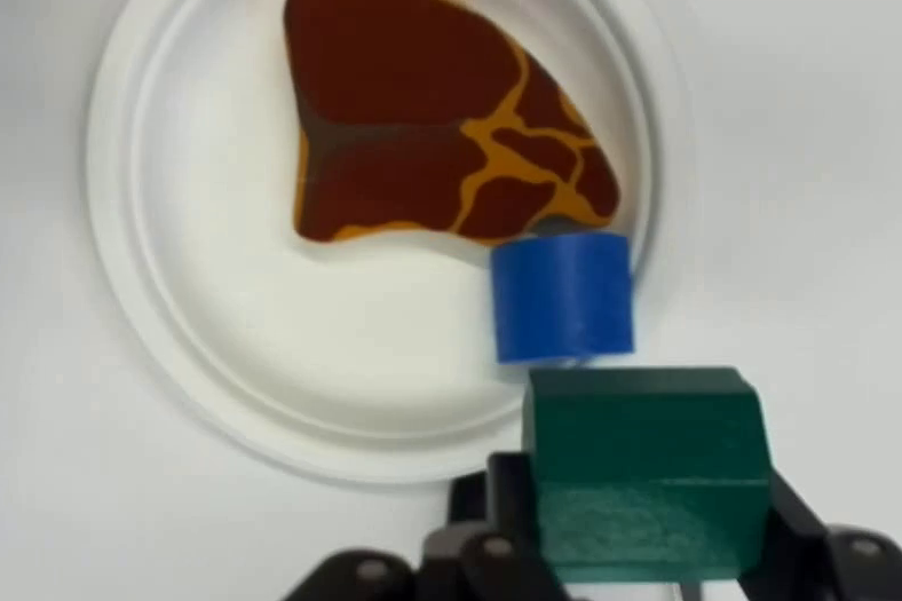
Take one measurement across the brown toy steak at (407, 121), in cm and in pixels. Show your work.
Physical size ≈ 7.1 cm
Edges: (300, 121), (583, 121)
Apparent size = 583 - 300 = 283 px
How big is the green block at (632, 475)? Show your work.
Physical size ≈ 4.0 cm
Edges: (535, 475), (770, 475)
Apparent size = 770 - 535 = 235 px
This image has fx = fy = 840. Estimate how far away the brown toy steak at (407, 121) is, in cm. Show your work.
Depth = focal length · physical size / apparent size = 840 · 7.1 / 283 = 21.1 cm
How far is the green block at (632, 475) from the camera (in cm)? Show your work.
Depth = focal length · physical size / apparent size = 840 · 4.0 / 235 = 14.3 cm
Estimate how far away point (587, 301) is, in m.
0.203
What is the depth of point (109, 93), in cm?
20.5
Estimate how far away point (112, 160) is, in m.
0.210
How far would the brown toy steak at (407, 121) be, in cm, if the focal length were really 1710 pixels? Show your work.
Depth = focal length · physical size / apparent size = 1710 · 7.1 / 283 = 42.9 cm
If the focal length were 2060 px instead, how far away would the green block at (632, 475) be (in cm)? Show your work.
Depth = focal length · physical size / apparent size = 2060 · 4.0 / 235 = 35.1 cm
